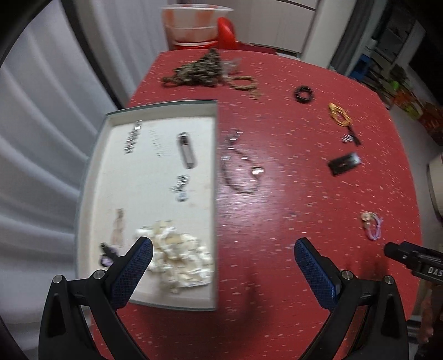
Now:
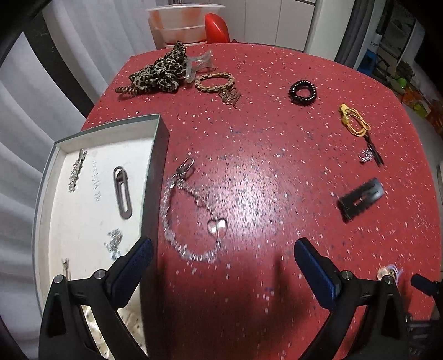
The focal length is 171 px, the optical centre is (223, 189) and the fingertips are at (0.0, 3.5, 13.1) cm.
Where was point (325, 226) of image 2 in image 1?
[320, 176]
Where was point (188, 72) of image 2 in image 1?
[225, 73]
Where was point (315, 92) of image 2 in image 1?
[312, 95]
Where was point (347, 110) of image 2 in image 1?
[334, 107]
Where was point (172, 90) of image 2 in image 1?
[212, 85]
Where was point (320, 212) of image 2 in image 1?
[316, 168]
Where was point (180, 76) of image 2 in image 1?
[218, 75]
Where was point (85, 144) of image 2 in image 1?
[140, 117]
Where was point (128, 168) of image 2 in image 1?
[189, 135]
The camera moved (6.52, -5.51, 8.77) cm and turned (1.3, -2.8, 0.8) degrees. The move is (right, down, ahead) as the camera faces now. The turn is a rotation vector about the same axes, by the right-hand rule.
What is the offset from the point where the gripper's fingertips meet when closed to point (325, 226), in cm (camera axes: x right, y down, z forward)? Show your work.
In image 1: (320, 176)
Lens distortion: too large to triangulate
Estimated depth ≈ 15.0 cm
Right of the camera ≈ 10.4 cm
Down from the camera ≈ 3.8 cm
From the fingertips = (right, down, depth) − fingertips = (10.4, 3.8, 15.0) − (0.0, 3.5, 13.1) = (10.4, 0.3, 1.9) cm
Between the fingers? no
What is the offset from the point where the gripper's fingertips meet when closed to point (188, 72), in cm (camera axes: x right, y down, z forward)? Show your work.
In image 1: (225, 73)
Lens distortion: too large to triangulate
Estimated depth ≈ 20.5 cm
Right of the camera ≈ -5.0 cm
Down from the camera ≈ -17.1 cm
From the fingertips = (right, down, depth) − fingertips = (-5.0, -17.1, 20.5) − (0.0, 3.5, 13.1) = (-5.0, -20.6, 7.4) cm
Between the fingers? no
